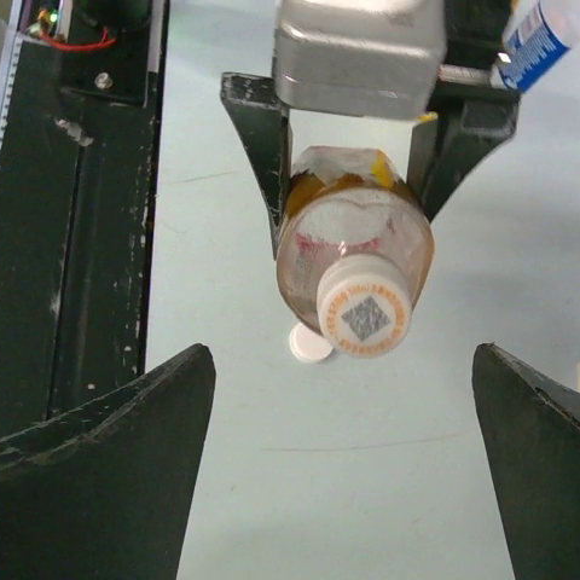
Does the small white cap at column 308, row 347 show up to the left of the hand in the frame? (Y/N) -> Y.
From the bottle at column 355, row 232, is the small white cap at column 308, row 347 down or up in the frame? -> Down.
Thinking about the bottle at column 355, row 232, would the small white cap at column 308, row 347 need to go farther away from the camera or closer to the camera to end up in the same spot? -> Closer.
